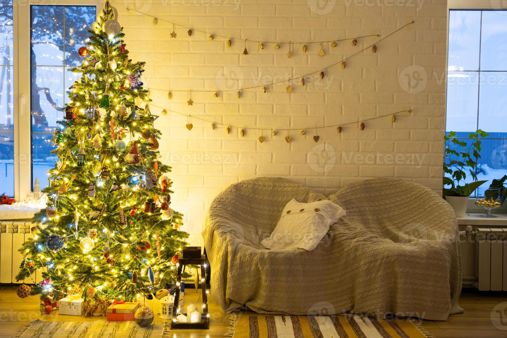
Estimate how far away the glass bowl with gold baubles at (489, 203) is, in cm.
283.4
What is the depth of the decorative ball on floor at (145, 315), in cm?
209.4
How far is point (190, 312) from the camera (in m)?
2.131
